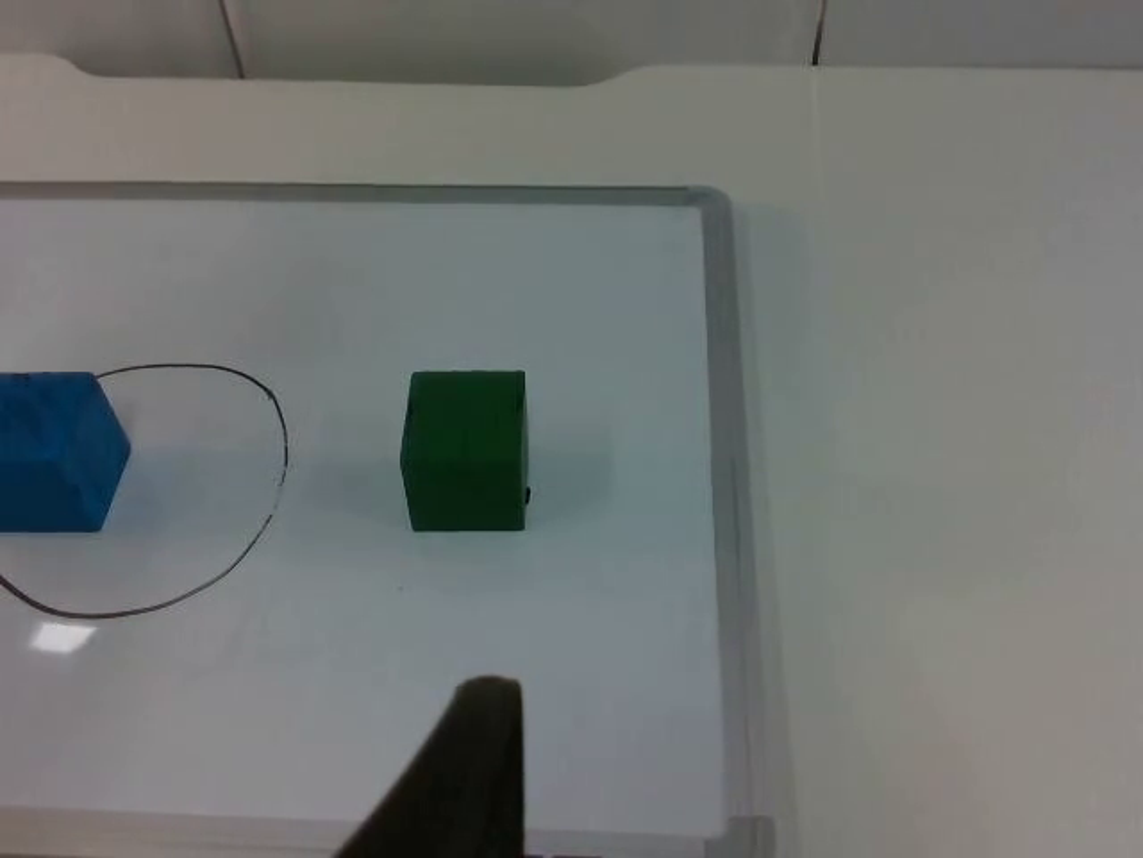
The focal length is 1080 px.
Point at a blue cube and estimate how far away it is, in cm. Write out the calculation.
Location: (54, 476)
Edge pixels: (66, 372), (66, 531)
Span in pixels = 531 - 372 = 159 px
Actual span ≈ 6.8 cm
Depth = focal length · actual span / span in pixels = 1080 · 6.8 / 159 = 46.2 cm
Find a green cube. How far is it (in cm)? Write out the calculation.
Location: (467, 453)
Edge pixels: (464, 372), (464, 529)
Span in pixels = 529 - 372 = 157 px
Actual span ≈ 6.8 cm
Depth = focal length · actual span / span in pixels = 1080 · 6.8 / 157 = 46.8 cm
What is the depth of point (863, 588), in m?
0.453
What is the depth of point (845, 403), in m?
0.523
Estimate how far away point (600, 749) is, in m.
0.405
